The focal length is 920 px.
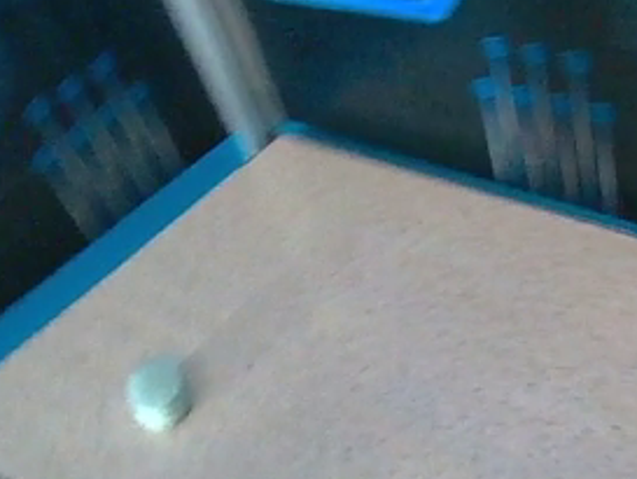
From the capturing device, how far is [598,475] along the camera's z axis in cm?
53.1

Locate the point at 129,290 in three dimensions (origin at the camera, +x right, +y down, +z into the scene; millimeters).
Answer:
(-165, 48, 845)

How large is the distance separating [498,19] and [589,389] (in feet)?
0.959

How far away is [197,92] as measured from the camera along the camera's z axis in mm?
995

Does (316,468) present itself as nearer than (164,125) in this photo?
Yes

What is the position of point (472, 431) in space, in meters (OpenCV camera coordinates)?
(0.102, 0.127, 0.592)

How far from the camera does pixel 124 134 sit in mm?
950

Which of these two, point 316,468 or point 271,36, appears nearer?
point 316,468

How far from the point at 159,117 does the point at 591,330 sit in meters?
0.523

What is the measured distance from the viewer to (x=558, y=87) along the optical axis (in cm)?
70.0

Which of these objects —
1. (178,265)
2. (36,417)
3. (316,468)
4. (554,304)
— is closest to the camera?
(316,468)

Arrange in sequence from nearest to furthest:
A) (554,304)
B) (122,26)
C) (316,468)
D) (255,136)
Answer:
(316,468) → (554,304) → (122,26) → (255,136)

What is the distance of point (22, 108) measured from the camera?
87.4 centimetres

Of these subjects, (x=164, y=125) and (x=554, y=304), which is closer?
(x=554, y=304)

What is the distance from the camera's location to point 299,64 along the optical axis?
935 millimetres

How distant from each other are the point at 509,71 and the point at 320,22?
0.700ft

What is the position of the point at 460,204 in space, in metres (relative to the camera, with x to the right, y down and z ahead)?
(0.123, -0.030, 0.789)

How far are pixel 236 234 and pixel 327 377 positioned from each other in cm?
22.7

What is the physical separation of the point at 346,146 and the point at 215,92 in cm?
15.6

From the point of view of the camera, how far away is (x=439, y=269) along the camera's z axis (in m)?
0.731

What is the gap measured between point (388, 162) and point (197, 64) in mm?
232

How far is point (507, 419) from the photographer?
0.590 m

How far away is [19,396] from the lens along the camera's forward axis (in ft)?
2.556
